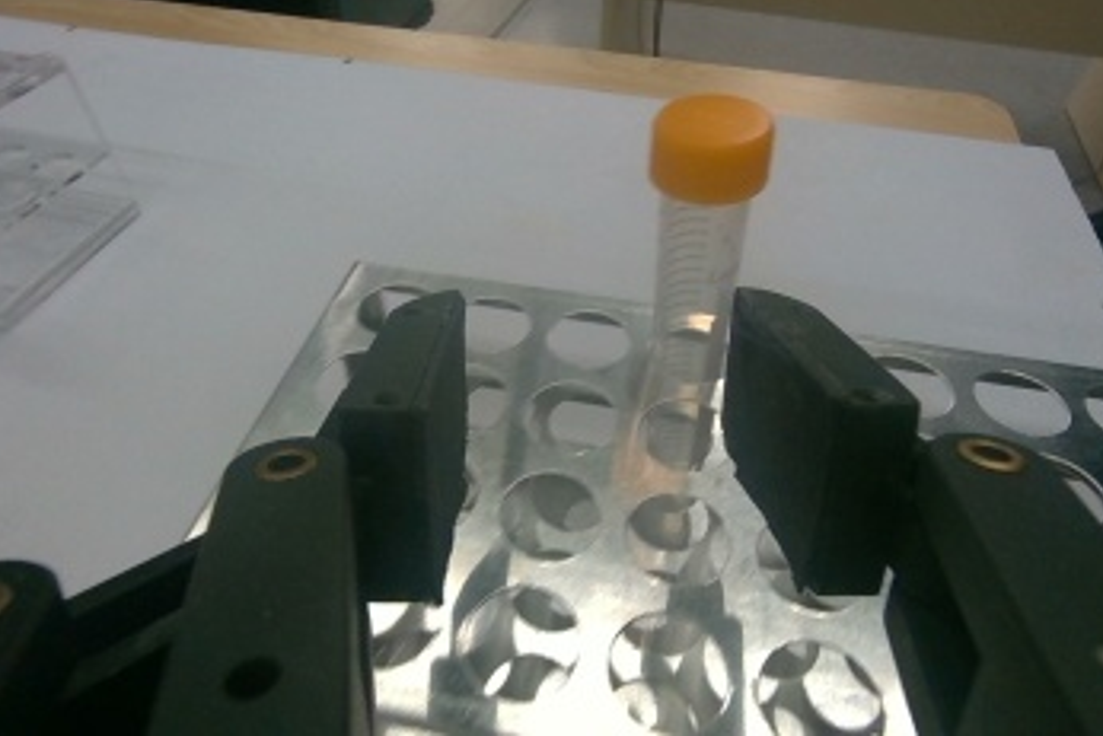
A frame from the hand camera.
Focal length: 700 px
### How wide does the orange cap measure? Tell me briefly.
Maybe 2.0 cm.

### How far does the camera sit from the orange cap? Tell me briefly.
Roughly 11.6 cm.

